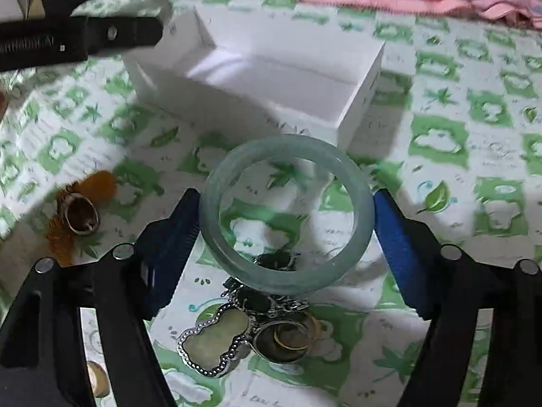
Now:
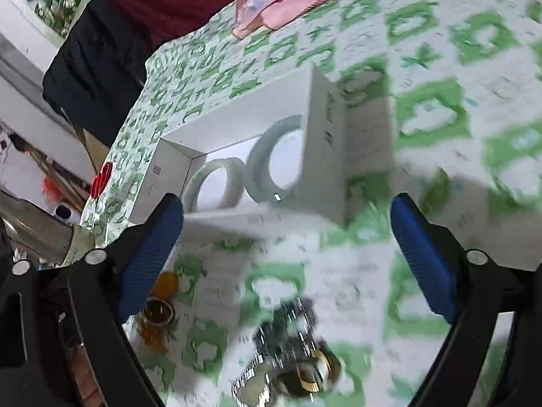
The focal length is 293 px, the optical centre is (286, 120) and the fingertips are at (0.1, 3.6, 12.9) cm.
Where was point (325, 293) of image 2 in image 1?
[321, 251]
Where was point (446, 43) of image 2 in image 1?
[462, 97]
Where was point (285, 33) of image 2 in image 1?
[312, 10]
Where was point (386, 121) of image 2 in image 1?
[402, 127]
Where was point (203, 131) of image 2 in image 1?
[231, 28]
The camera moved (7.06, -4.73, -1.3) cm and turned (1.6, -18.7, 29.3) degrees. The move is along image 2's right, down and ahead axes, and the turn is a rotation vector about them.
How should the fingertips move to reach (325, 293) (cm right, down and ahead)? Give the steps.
Same point in image 1: (321, 251)
Lens distortion: noticeable, but triangulation still works here
Corrected for the turn = (321, 251) rotated by (-1.6, 18.7, -29.3) degrees = (498, 214)
Disparity in x = 498 - 325 = 173 px
Pixels from centre = 498 - 286 = 212 px
Depth = (focal length * move right - pixels from centre * move ahead) / disparity = (293 * 7.06 - 212 * (-1.3)) / 173 = (2068.58 - (-275.6)) / 173 = 2344.18 / 173 = 13.6 cm
Right of the camera ~ 2.1 cm
Down from the camera ~ 9.3 cm
From the fingertips = (right, down, depth) - fingertips = (2.1, 9.3, 13.6) - (0.1, 3.6, 12.9) = (2.0, 5.7, 0.7) cm
Would closing now pinch that exact spot? no
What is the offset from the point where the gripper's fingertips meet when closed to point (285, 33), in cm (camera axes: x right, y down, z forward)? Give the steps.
Same point in image 1: (312, 10)
Lens distortion: small
Corrected for the turn = (312, 10) rotated by (-1.6, 18.7, -29.3) degrees = (349, -10)
Disparity in x = 349 - 285 = 64 px
Pixels from centre = 349 - 286 = 63 px
Depth = (focal length * move right - pixels from centre * move ahead) / disparity = (293 * 7.06 - 63 * (-1.3)) / 64 = (2068.58 - (-81.9)) / 64 = 2150.48 / 64 = 33.6 cm
Right of the camera ~ -0.1 cm
Down from the camera ~ -10.3 cm
From the fingertips = (right, down, depth) - fingertips = (-0.1, -10.3, 33.6) - (0.1, 3.6, 12.9) = (-0.2, -13.9, 20.7) cm
Would closing now pinch that exact spot? no
